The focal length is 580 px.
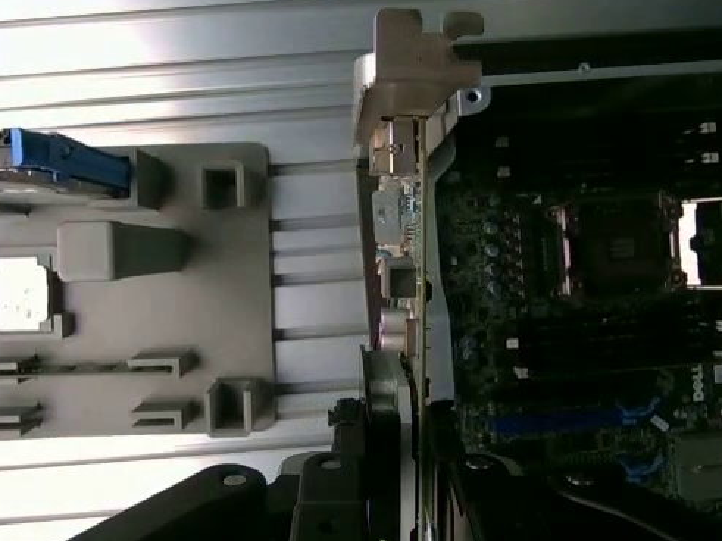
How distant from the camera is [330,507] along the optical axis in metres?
0.093

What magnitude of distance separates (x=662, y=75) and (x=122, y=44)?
35.6 centimetres

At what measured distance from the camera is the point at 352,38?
16.29 inches

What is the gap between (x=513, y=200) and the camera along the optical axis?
15.78 inches

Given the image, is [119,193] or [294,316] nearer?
[119,193]

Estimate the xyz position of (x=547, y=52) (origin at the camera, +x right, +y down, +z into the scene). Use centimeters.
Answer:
(8.2, -9.6, 25.0)

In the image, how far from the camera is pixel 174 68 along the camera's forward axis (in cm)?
41.5

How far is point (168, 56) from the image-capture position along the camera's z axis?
0.414 metres

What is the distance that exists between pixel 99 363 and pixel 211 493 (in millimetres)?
360

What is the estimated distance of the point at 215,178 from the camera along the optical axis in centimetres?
38.4

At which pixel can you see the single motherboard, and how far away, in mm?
[630,299], 405 mm

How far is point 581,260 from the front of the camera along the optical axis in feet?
1.320

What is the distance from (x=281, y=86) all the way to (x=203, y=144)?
0.232 feet

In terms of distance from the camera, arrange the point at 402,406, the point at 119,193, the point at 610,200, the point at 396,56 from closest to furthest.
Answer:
the point at 396,56 → the point at 402,406 → the point at 119,193 → the point at 610,200

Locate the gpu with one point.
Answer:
[399, 271]

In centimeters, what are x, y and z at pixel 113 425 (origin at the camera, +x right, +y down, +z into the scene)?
(-17.8, 11.2, 41.9)

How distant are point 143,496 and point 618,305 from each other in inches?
14.51

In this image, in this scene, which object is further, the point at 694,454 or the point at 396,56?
the point at 694,454

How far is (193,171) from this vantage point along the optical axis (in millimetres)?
413
